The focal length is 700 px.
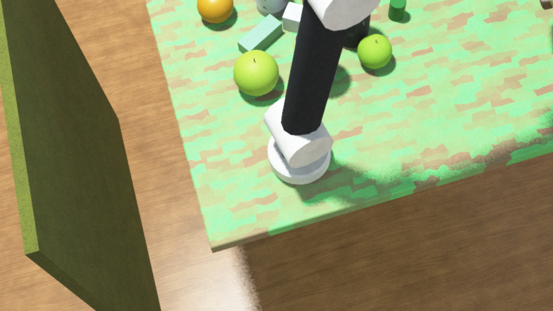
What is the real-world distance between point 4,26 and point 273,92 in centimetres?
47.3

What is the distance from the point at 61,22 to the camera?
5.408 feet

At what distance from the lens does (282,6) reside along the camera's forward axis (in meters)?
1.35

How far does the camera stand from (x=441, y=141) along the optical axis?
4.049ft

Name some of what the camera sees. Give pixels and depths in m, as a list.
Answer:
- cylinder (397, 10): 1.314 m
- block (292, 16): 1.317 m

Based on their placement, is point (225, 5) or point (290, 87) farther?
point (225, 5)

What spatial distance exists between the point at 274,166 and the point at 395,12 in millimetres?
390

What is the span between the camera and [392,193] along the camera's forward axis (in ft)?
3.93

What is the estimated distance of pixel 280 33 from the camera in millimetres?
1348

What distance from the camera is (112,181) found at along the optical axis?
1.73 meters

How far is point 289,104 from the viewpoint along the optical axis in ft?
3.43

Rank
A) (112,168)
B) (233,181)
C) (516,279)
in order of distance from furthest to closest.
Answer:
1. (516,279)
2. (112,168)
3. (233,181)

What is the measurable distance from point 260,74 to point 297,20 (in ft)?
0.51

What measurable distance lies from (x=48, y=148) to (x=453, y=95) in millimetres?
719

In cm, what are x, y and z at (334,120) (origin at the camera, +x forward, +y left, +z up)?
(126.3, -10.4, 6.4)

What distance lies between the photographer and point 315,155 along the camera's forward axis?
1.14 m

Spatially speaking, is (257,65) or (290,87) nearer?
(290,87)

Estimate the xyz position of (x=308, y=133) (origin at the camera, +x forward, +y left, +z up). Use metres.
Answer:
(1.093, -0.050, 0.034)
